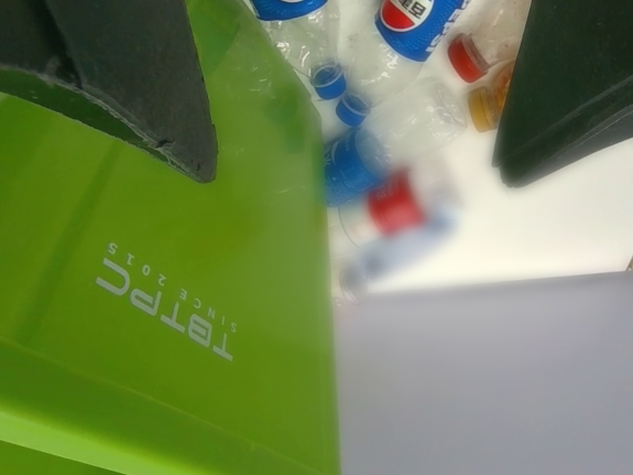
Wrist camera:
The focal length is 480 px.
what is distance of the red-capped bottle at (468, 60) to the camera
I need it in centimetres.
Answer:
around 40.8 cm
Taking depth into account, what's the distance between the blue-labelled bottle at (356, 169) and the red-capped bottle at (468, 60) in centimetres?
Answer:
around 14.3 cm
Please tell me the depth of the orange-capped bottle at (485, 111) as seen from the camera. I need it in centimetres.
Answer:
around 44.6 cm
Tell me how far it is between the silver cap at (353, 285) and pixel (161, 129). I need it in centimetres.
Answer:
around 55.8 cm
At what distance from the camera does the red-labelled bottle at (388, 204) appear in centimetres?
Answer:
around 52.2 cm
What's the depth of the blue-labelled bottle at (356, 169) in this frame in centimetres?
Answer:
around 47.2 cm
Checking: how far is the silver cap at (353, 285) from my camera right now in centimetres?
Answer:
around 64.8 cm
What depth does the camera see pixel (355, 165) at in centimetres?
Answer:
around 47.1 cm
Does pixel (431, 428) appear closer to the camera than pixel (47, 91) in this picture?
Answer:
no
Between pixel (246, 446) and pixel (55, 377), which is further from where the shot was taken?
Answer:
pixel (246, 446)
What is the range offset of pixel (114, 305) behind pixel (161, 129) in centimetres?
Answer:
around 7.4 cm
